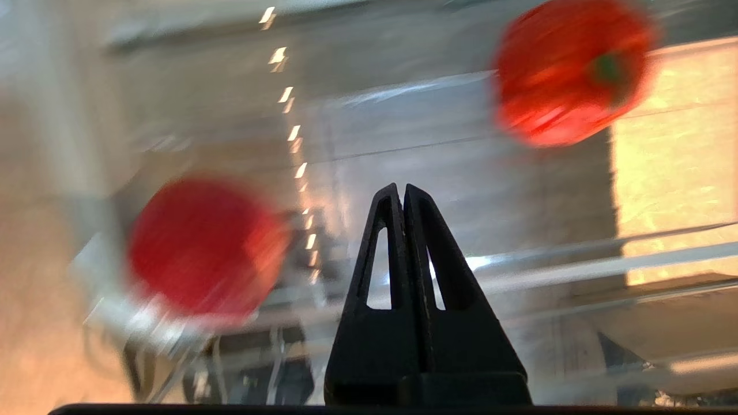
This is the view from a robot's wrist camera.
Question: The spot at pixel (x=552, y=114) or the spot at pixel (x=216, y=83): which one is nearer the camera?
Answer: the spot at pixel (x=552, y=114)

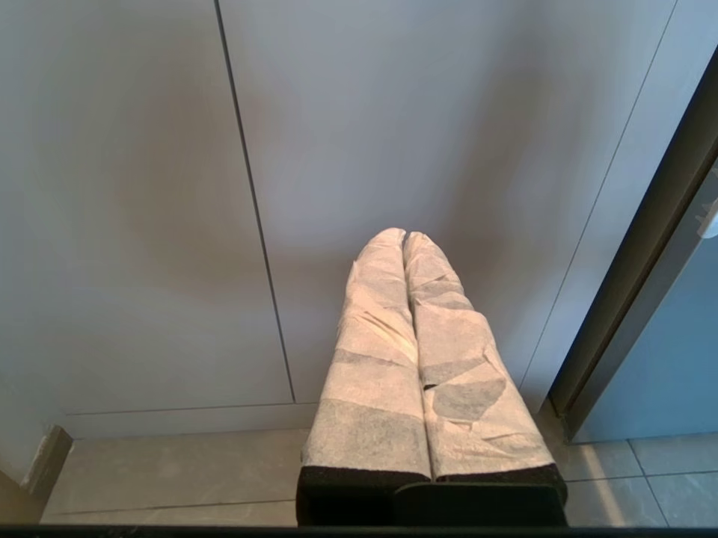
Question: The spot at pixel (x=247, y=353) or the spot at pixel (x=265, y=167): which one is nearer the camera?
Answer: the spot at pixel (x=265, y=167)

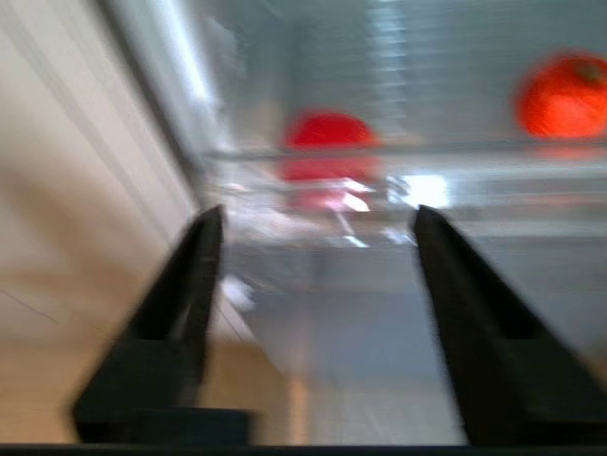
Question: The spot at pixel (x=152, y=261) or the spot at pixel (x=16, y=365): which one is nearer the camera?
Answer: the spot at pixel (x=152, y=261)

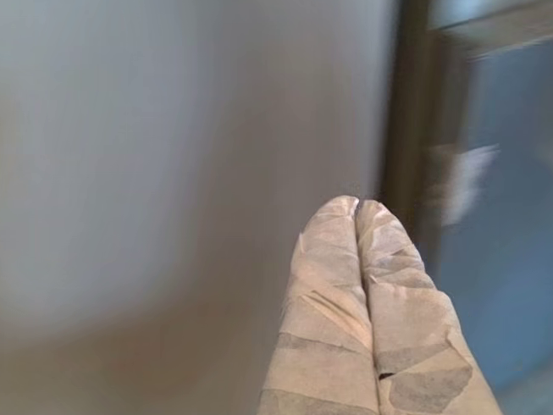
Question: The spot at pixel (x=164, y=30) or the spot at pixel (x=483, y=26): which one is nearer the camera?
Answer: the spot at pixel (x=164, y=30)

